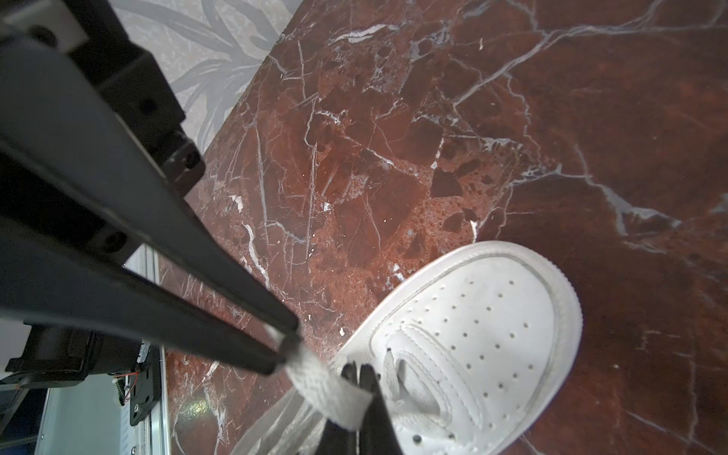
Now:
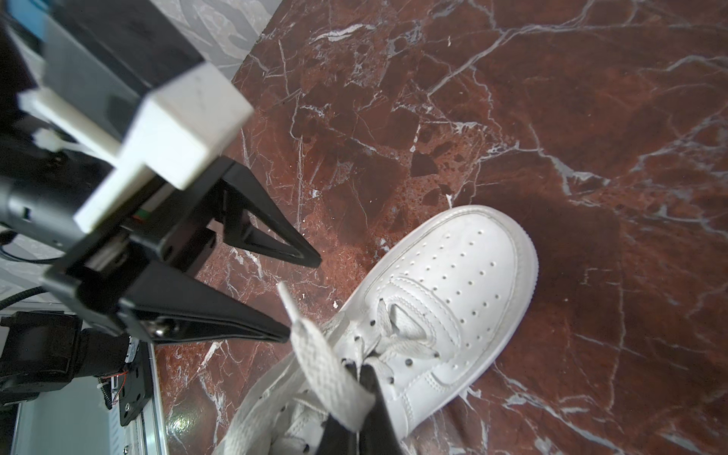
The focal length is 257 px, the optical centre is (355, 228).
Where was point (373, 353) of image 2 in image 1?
hidden
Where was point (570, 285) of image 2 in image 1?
[622, 349]
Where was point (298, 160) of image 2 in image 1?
[311, 169]
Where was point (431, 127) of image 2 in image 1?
[456, 141]
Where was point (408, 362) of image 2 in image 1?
[417, 438]
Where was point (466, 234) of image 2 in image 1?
[494, 282]
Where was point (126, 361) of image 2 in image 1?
[138, 361]
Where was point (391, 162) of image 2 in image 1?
[410, 179]
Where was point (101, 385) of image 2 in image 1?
[116, 380]
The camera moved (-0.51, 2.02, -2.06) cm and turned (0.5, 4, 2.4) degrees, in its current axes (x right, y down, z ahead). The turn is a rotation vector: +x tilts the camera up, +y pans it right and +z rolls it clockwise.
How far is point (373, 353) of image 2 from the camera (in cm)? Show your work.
In image 1: hidden, so can't triangulate
Depth by eye: about 14.1 cm
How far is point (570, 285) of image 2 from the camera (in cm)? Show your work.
In image 1: (622, 349)
Lens distortion: small, but non-square pixels can throw off triangulation
Depth by eye: about 16.1 cm
